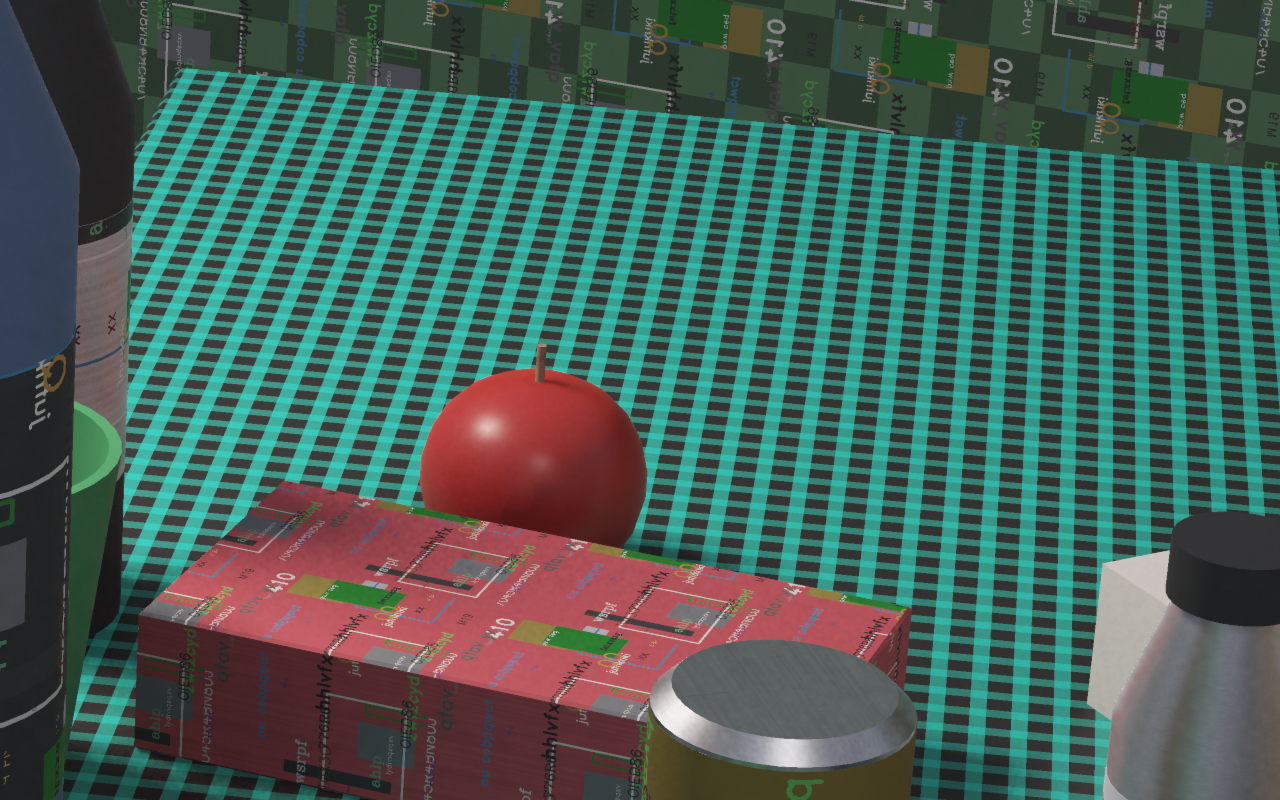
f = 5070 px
**Question:** Is it the spot at pixel (x=704, y=1) or the box at pixel (x=447, y=650) that's closer to the camera?
**Answer:** the box at pixel (x=447, y=650)

**Question:** Judging by depth only, is the spot at pixel (x=1227, y=705) nearer to the viewer than the spot at pixel (x=424, y=475)? (Y/N)
**Answer:** Y

**Question:** Along the viewing direction, how far away is the spot at pixel (x=1141, y=640)?
**Answer:** 1.29 meters

**Question:** Could you work out the distance between the spot at pixel (x=1105, y=704) and the box at pixel (x=447, y=650)?
**Answer:** 0.18 meters

**Question:** Distance from the spot at pixel (x=424, y=475) to the spot at pixel (x=261, y=375)?
**Answer:** 0.15 meters

**Question:** The spot at pixel (x=636, y=237) — depth?
**Answer:** 1.61 meters

